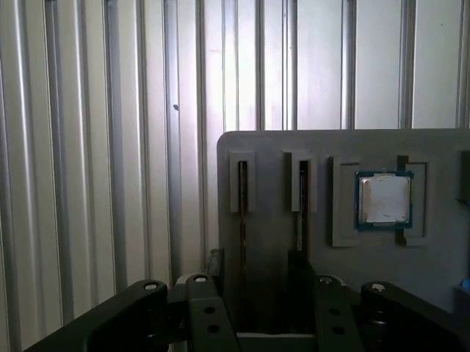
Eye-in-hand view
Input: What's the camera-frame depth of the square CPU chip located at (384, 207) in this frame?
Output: 7.1 inches from the camera.
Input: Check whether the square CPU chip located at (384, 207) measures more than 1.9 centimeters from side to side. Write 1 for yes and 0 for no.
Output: 1
